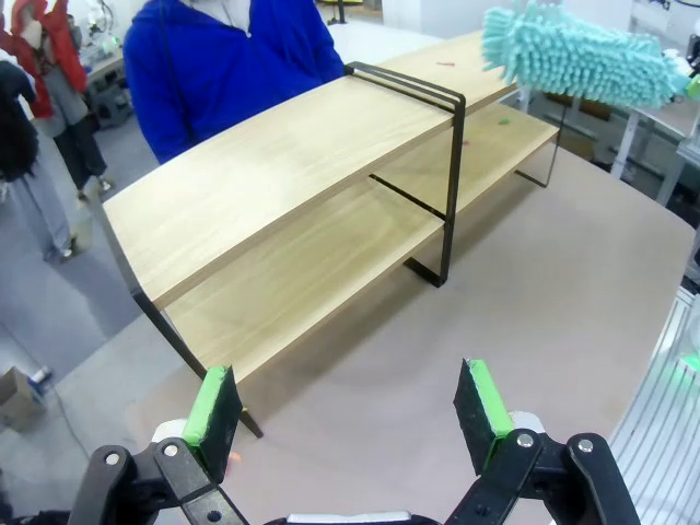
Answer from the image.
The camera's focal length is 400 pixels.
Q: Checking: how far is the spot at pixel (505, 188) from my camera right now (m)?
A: 0.868
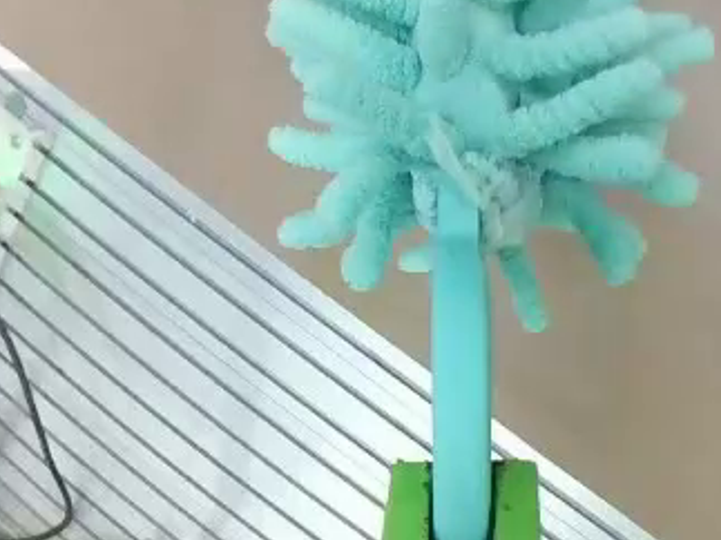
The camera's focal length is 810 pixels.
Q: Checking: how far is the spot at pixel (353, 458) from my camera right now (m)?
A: 0.560
